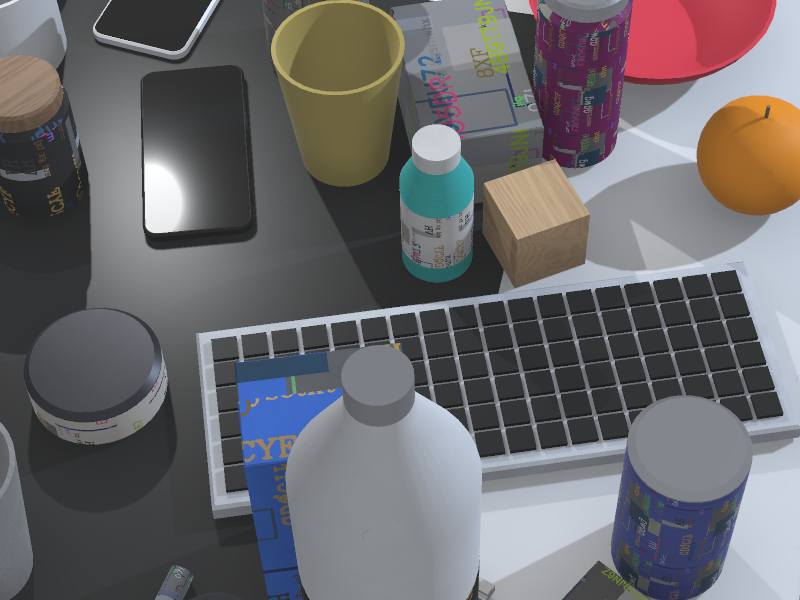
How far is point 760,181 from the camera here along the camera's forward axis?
1090mm

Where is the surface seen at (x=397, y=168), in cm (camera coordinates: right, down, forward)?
(-0.2, -9.1, 117.3)

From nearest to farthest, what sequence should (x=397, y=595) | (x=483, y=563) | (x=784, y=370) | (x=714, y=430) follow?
(x=397, y=595)
(x=714, y=430)
(x=483, y=563)
(x=784, y=370)

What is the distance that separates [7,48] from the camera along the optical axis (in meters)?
1.192

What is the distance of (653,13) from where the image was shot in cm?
125.2

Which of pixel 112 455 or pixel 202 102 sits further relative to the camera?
pixel 202 102

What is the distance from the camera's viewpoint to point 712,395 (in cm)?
103.5

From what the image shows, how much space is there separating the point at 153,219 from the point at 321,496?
1.482 ft

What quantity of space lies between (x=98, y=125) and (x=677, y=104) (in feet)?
1.349

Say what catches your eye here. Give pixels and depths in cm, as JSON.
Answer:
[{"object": "can", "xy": [96, 376], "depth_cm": 103.2}, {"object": "bottle", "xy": [436, 206], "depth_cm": 105.1}]

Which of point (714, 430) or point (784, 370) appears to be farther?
point (784, 370)

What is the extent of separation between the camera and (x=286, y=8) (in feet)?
3.791

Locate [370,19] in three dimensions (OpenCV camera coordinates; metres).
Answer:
(-0.020, -0.186, 1.125)

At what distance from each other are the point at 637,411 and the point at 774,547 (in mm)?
114

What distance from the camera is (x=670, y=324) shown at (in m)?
1.068

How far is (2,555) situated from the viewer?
0.937 m

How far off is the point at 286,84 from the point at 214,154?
0.109 metres

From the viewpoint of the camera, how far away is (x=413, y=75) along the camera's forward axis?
1.132 m
